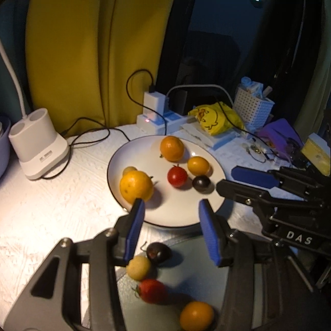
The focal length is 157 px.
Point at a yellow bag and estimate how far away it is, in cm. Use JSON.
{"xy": [215, 119], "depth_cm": 32.4}
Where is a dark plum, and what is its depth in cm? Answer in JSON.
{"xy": [201, 183], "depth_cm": 22.2}
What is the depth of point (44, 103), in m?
0.204
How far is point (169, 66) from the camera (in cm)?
34.4
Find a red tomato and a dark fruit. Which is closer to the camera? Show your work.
Red tomato: at (177, 176), depth ≈ 21.5 cm
Dark fruit: at (157, 252), depth ≈ 13.9 cm
Compare the depths: 13.9 < 21.5
Answer: dark fruit
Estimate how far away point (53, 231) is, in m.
0.143
